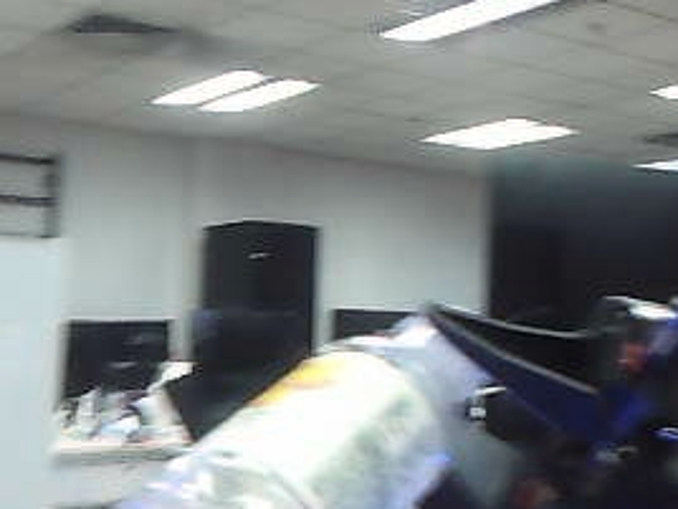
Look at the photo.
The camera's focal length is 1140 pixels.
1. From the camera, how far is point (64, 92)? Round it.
Depth: 249 in.
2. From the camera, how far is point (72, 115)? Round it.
Depth: 262 in.
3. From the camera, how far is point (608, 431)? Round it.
Depth: 17 in.
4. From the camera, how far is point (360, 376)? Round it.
Depth: 16 in.
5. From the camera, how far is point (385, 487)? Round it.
Depth: 15 in.
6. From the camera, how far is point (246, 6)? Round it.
Depth: 197 in.
